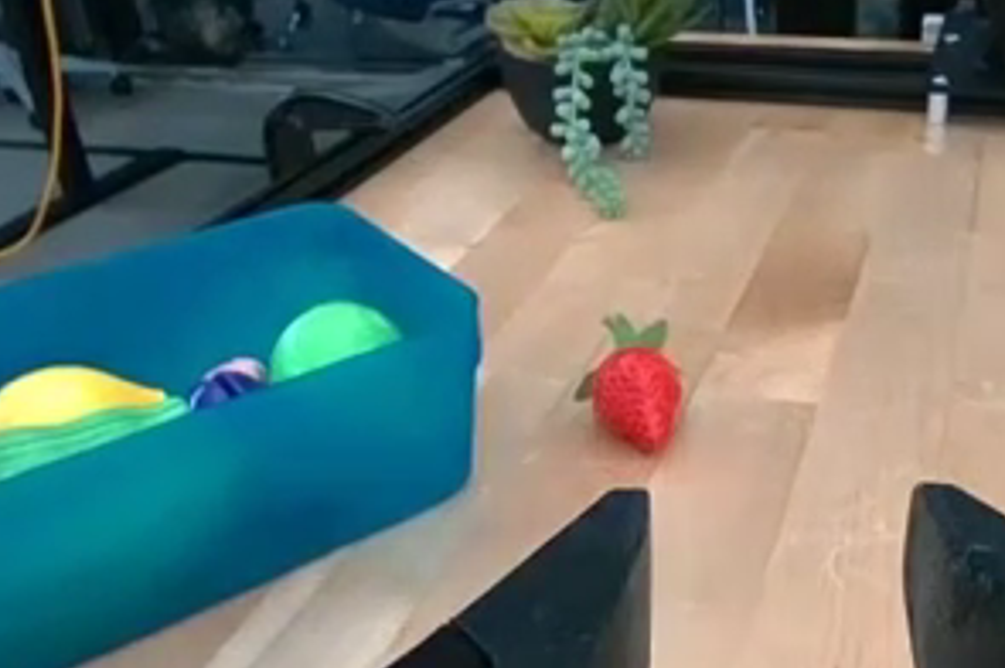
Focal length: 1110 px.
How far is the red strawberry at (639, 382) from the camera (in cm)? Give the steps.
Real span: about 2.9 cm
Edges: (598, 367), (678, 397)
Span in pixels = sqrt((678 - 598)^2 + (397 - 367)^2) = 85 px
Distance from the camera = focal length * real span / span in pixels = 1110 * 2.9 / 85 = 37.9 cm
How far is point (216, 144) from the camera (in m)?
3.184
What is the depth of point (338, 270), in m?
0.417
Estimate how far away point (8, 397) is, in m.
0.347
